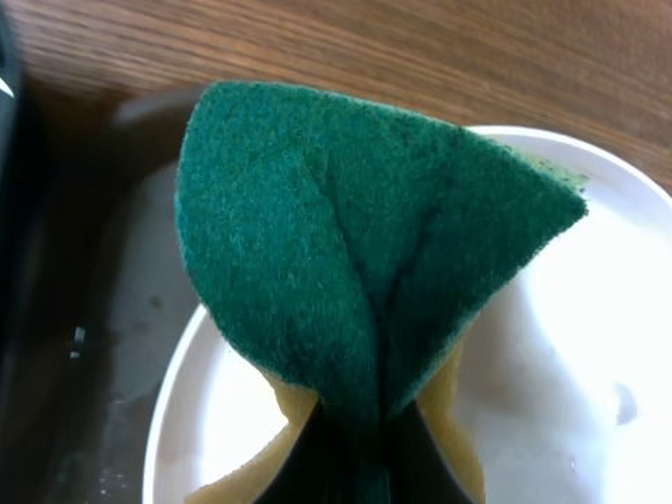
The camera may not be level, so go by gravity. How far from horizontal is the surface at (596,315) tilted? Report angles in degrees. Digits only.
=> 10
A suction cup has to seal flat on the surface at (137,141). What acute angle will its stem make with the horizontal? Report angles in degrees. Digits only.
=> 44
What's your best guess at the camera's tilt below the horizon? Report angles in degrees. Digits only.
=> 73
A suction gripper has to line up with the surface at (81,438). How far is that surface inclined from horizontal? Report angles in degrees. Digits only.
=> 3
